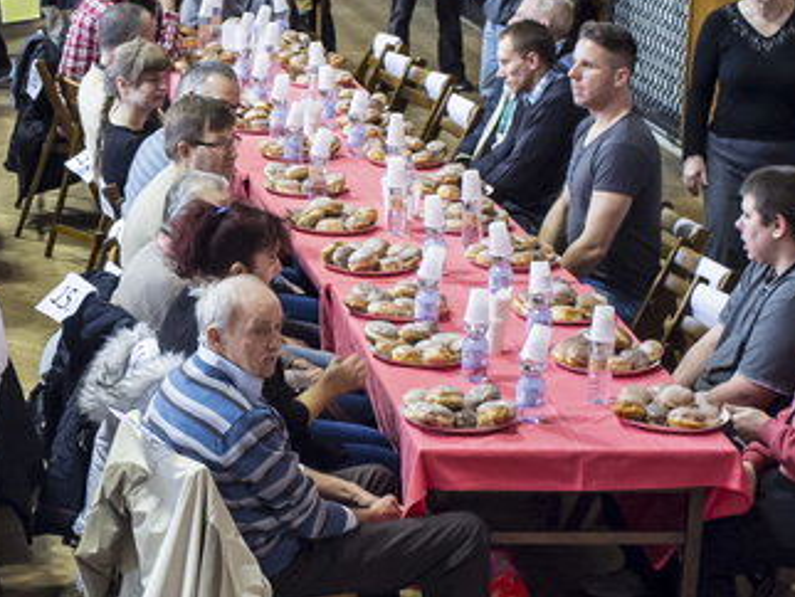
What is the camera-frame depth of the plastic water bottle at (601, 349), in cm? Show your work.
Edges: (605, 303), (596, 405)
Actual size across the view ~ 26.8 cm
Apparent size = sqrt((605 - 596)**2 + (405 - 303)**2) = 102 px
Focal length ~ 2450 px
Distance from the camera = focal length * actual size / apparent size = 2450 * 26.8 / 102 = 643.7 cm
